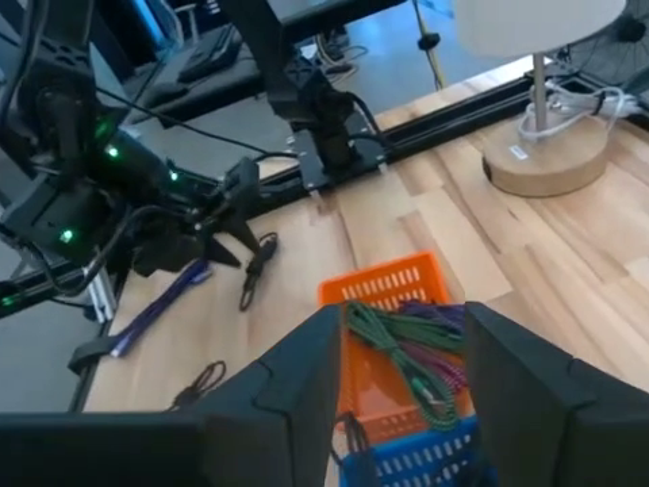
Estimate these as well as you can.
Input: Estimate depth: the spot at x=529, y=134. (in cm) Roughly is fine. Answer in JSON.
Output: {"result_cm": 50}
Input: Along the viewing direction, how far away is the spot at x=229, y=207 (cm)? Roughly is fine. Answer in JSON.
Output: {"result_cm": 47}
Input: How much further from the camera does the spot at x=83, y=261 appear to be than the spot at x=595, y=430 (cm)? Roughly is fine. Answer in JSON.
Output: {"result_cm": 38}
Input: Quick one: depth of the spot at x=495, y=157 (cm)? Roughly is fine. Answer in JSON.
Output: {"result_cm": 51}
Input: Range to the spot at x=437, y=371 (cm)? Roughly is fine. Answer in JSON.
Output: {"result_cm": 29}
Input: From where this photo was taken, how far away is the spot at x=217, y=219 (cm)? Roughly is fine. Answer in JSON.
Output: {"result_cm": 48}
